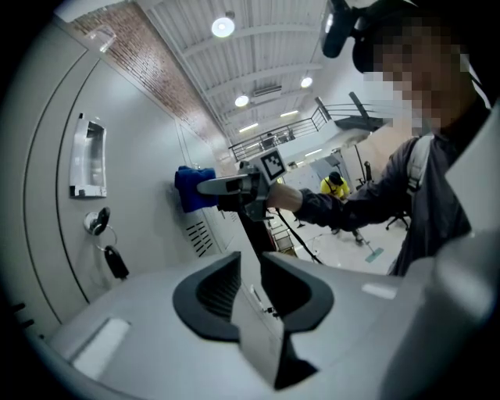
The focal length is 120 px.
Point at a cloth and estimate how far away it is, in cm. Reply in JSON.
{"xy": [192, 187], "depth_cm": 18.9}
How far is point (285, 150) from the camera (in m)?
4.347
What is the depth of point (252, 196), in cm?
24.4
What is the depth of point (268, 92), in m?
3.513
